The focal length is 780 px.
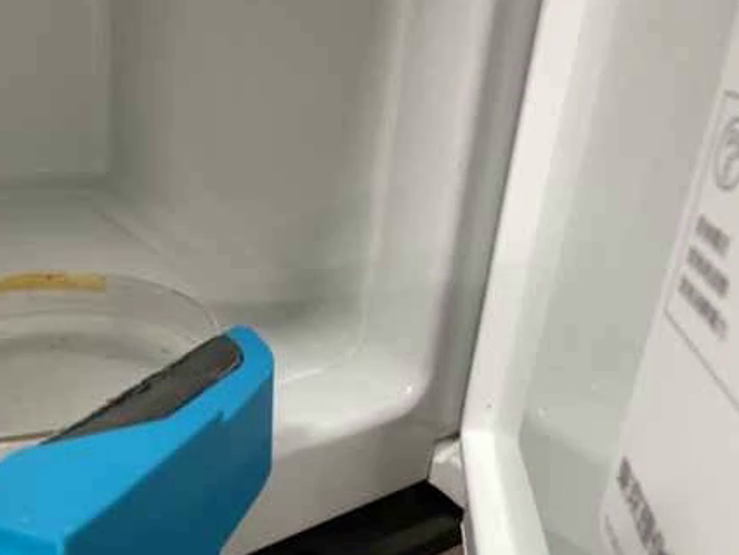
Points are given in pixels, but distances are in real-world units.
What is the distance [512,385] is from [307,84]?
133mm

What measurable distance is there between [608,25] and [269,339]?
0.163 meters

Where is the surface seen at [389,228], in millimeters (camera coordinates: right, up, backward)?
(6, 16, -252)

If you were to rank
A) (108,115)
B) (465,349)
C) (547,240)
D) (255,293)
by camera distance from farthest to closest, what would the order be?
(108,115)
(255,293)
(465,349)
(547,240)

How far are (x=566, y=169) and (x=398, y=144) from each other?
2.55 inches

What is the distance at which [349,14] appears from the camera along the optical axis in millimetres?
254

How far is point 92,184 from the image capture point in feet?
1.371

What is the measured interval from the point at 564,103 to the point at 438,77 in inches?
1.79

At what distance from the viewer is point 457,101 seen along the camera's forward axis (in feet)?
0.725

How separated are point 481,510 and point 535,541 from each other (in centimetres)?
1.6

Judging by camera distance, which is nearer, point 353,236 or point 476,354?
point 476,354

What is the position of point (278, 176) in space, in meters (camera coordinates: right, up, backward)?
(-0.035, 0.039, -0.299)

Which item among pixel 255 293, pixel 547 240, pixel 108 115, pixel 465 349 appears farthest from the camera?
pixel 108 115

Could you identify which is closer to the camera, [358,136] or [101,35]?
[358,136]

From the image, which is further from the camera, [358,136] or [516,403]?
[358,136]

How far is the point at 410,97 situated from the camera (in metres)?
0.236

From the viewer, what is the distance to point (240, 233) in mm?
326

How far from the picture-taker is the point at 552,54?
0.637ft

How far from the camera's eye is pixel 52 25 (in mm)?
377

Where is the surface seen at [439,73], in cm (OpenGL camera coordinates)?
(2.0, 5.9, -22.5)

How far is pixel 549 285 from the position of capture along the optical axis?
19.9cm

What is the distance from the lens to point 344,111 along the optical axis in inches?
10.32

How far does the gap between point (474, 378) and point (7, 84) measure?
0.954 feet
